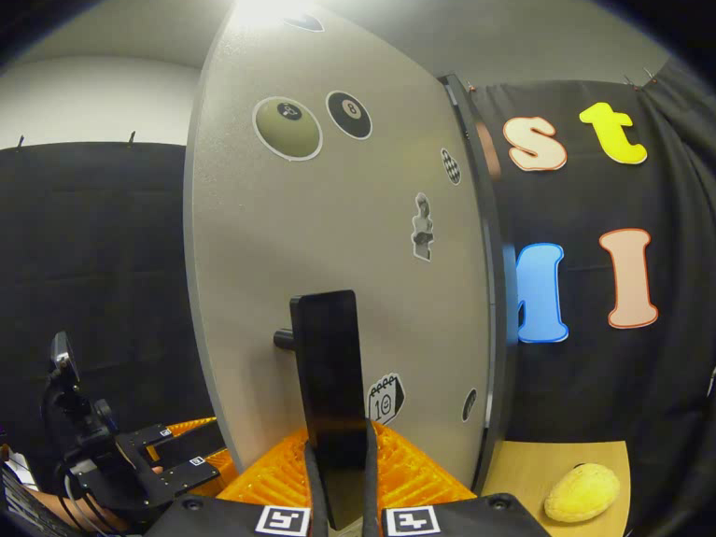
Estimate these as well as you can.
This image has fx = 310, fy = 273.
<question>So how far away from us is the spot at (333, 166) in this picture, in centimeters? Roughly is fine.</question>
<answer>about 17 centimeters</answer>
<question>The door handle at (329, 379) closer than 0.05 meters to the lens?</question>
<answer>no</answer>
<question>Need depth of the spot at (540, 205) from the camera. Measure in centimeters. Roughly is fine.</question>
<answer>about 71 centimeters</answer>
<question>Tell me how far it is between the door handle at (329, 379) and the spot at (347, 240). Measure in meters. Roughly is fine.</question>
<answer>about 0.09 meters</answer>
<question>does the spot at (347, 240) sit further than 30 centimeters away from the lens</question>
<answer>no</answer>
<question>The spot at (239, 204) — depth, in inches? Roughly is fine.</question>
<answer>about 5 inches</answer>
